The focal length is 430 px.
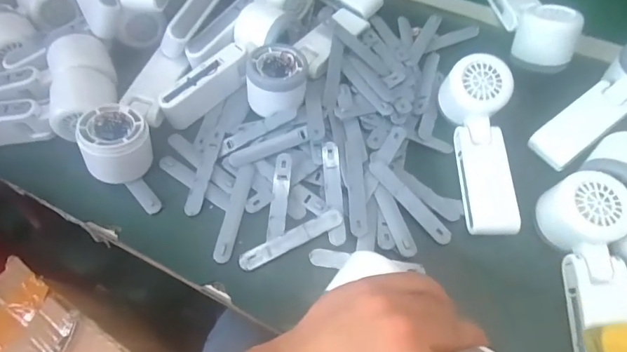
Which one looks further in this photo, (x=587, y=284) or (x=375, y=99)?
(x=375, y=99)

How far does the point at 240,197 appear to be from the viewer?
38.8 cm

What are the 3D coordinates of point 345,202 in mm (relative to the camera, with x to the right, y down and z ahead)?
(28, 23, 375)

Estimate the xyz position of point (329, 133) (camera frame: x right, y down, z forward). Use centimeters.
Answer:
(1.6, -4.1, 41.1)

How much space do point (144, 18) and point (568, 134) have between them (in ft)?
1.472

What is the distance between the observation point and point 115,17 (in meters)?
0.429

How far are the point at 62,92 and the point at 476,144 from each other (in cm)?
38.4

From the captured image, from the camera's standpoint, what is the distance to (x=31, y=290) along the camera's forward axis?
552 mm

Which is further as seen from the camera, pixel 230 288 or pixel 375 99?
pixel 375 99

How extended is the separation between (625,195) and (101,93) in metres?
0.465

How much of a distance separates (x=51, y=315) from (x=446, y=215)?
49.3cm

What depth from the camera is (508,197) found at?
1.195 ft

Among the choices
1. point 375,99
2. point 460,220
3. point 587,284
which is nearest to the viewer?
point 587,284

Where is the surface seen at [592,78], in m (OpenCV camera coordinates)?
(0.294, -0.102, 0.449)

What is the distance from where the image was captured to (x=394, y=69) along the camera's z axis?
0.447m

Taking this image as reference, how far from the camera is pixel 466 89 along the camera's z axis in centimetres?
38.5

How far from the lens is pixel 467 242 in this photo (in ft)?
1.205

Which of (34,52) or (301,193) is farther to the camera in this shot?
(34,52)

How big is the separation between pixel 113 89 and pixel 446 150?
33.2 cm

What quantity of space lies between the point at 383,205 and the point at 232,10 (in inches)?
10.29

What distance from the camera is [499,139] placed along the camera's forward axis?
38.7 centimetres

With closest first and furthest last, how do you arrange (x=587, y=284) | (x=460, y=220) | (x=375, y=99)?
(x=587, y=284) → (x=460, y=220) → (x=375, y=99)

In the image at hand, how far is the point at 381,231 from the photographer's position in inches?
14.26
